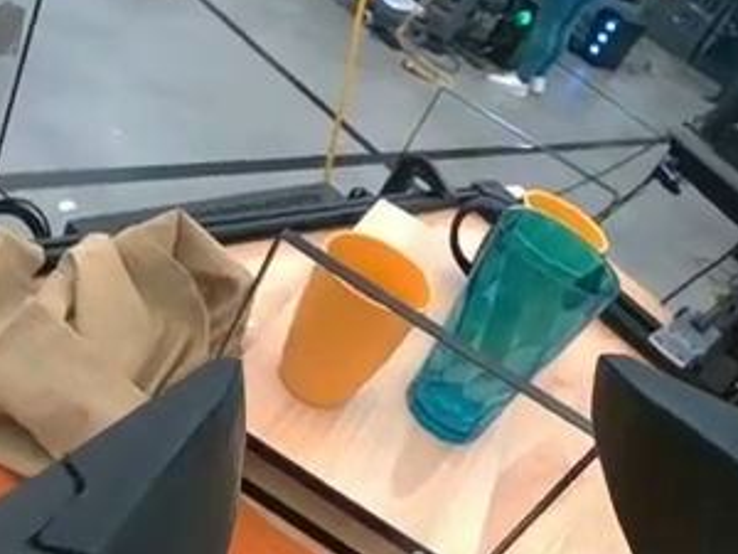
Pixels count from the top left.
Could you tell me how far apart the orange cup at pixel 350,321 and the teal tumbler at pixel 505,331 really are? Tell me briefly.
Best guess: 111 mm.
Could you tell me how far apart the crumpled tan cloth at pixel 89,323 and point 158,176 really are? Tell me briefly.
Best guess: 2171 mm.
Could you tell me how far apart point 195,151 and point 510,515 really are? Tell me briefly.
Best guess: 2425 mm.
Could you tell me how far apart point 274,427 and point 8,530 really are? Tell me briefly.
Best guess: 460 mm.
